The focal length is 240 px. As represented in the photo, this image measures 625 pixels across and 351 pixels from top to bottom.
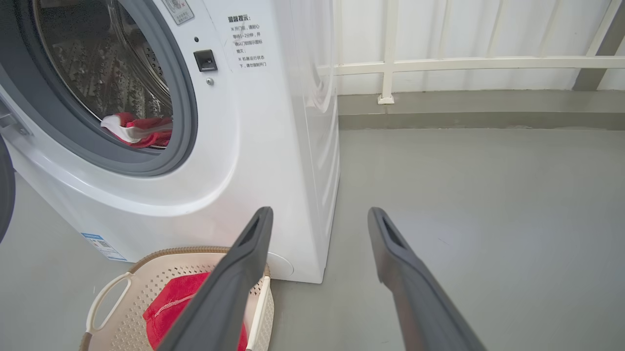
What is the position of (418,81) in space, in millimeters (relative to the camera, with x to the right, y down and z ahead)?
(510, -453, 1139)

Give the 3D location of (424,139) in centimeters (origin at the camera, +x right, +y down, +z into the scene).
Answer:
(42.3, -13.7, 89.9)

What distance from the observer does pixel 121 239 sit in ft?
1.71

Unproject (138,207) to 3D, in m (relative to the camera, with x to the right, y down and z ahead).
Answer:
(-0.327, 0.060, 0.445)

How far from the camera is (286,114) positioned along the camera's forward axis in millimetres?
265

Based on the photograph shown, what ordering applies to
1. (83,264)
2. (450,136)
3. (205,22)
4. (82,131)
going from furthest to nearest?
(450,136), (83,264), (82,131), (205,22)

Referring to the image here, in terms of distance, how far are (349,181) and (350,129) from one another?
1.134 ft

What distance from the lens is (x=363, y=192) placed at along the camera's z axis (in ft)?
2.34

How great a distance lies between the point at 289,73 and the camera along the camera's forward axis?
9.80 inches

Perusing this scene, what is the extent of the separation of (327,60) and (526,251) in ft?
1.89

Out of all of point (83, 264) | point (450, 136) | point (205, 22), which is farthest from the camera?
point (450, 136)

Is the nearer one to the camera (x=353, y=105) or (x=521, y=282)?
(x=521, y=282)

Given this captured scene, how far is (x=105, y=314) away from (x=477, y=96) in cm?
143.7

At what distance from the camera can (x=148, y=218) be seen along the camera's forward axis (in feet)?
1.46

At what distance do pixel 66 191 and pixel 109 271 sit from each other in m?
0.28

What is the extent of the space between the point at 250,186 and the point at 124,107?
1.133ft

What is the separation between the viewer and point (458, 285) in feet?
1.52

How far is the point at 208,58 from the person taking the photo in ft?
0.85

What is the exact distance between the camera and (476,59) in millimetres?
937

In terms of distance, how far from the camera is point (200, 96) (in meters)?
0.29

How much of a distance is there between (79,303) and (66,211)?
0.24 m

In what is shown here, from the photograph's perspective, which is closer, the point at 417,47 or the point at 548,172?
the point at 548,172

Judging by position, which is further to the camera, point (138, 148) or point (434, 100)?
point (434, 100)
